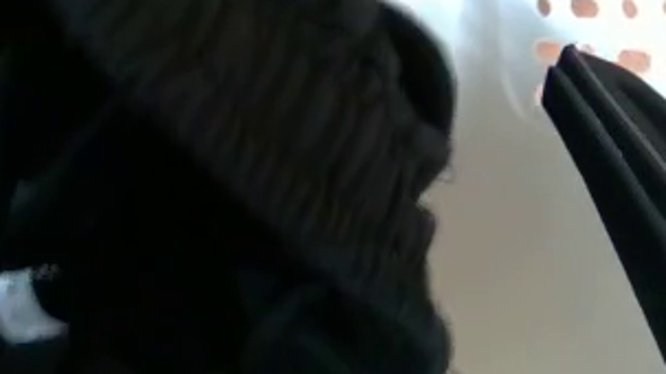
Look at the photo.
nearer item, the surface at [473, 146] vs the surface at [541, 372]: the surface at [541, 372]
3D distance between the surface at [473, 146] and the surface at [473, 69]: 60 mm
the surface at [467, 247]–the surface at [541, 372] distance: 96 mm
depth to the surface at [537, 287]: 421 mm
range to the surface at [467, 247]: 458 mm
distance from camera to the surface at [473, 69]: 523 mm
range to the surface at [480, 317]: 419 mm
